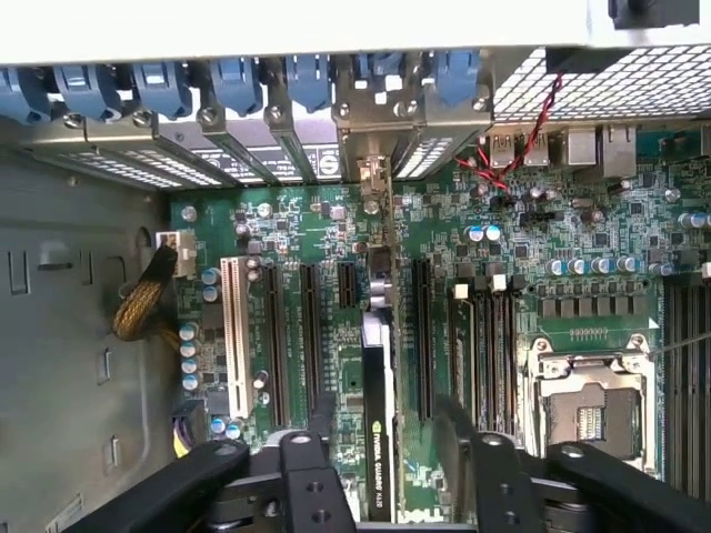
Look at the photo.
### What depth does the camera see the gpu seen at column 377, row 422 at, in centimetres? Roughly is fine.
18 cm

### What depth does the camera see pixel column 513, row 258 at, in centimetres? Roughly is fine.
24 cm

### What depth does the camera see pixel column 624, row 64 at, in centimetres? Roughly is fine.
14 cm

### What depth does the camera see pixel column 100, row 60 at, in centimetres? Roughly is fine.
9 cm

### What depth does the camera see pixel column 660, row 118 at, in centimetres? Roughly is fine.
21 cm

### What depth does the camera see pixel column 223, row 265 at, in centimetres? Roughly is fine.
23 cm

